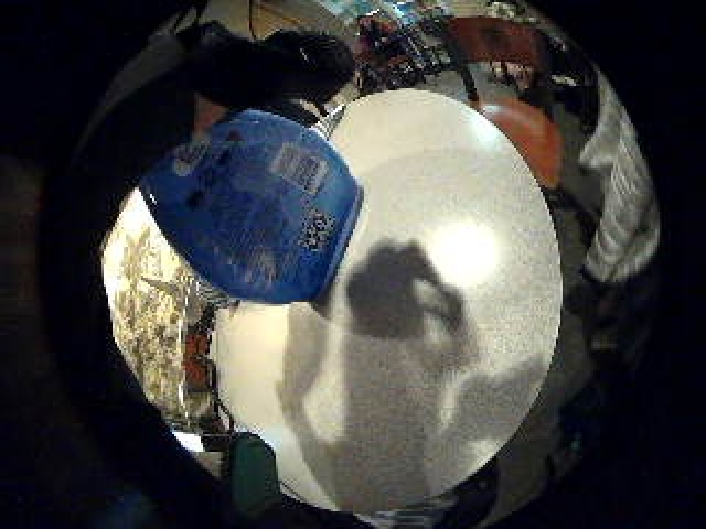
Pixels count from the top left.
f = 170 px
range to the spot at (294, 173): 3.2 inches
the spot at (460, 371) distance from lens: 1.9 inches
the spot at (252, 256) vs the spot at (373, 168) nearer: the spot at (252, 256)
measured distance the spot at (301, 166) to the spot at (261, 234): 1.7 inches
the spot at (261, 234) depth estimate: 3.0 inches
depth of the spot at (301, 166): 3.2 inches
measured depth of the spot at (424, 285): 2.7 inches
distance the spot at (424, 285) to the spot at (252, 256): 3.3 inches
